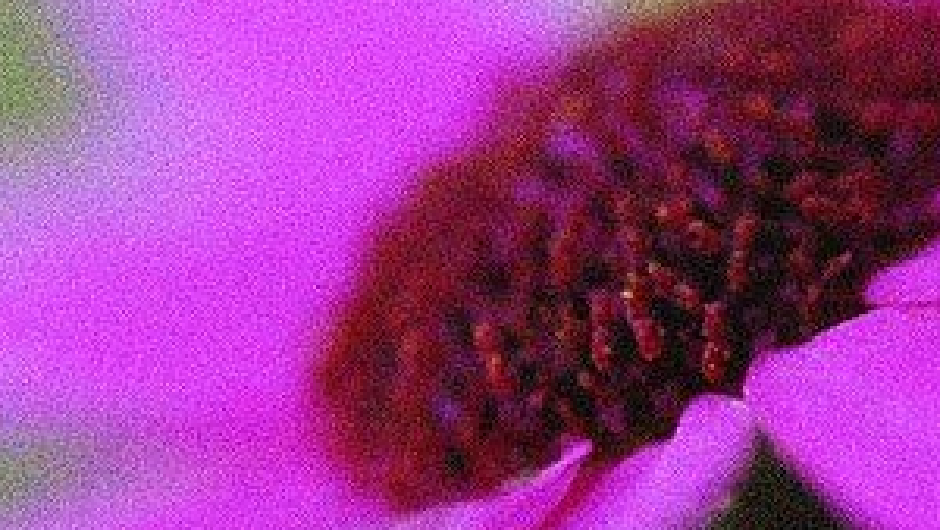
the flower disc florets at (643, 236) length estimate - 1.2 centimeters.
